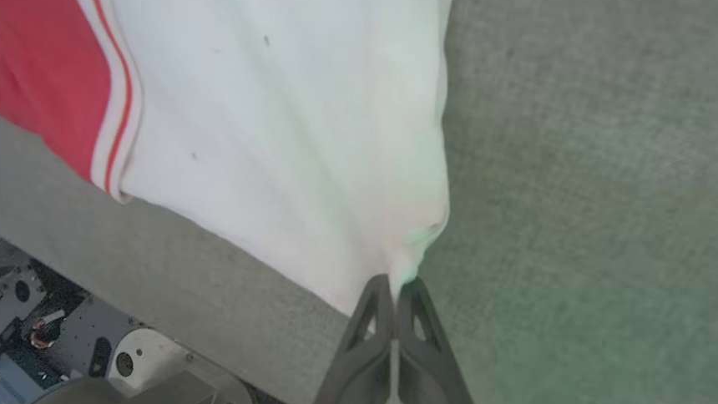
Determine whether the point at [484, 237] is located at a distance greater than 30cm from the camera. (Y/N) N
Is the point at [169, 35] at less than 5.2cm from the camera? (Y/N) N
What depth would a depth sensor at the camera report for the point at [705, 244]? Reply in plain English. The point at [705, 244] sits about 9.4cm away.
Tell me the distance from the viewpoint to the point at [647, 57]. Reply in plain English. About 9.1cm.
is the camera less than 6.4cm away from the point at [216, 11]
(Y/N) N
